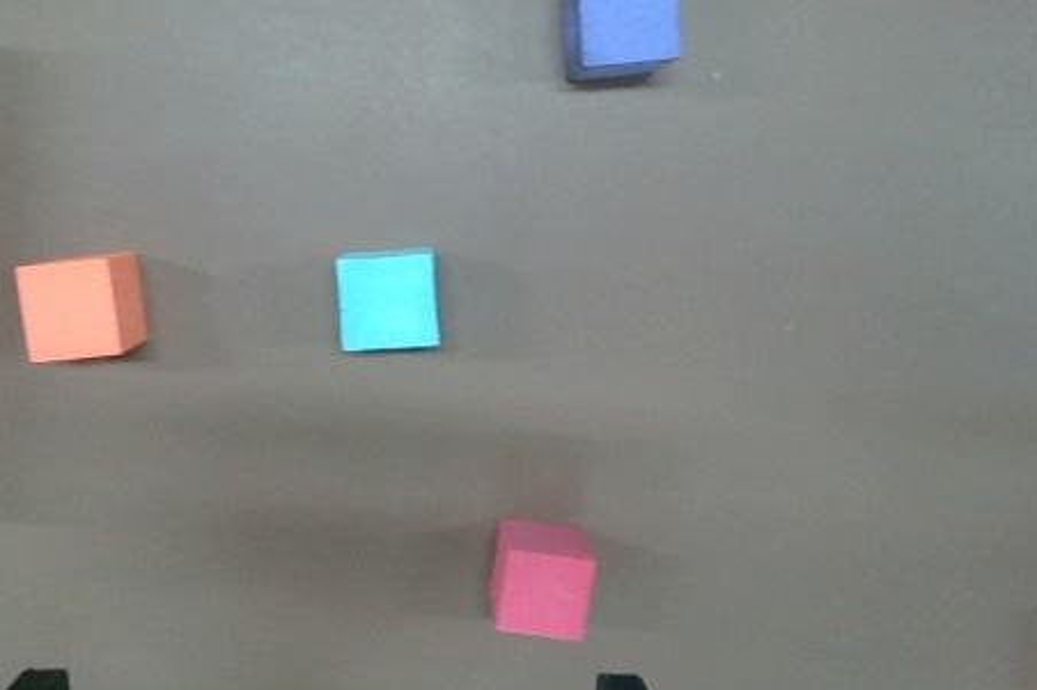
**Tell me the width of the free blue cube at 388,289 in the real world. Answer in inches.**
~2.3 inches

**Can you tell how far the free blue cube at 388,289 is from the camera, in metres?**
~0.561 metres

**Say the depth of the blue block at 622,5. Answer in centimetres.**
~52.4 centimetres

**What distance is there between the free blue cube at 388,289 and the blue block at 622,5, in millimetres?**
~219 millimetres

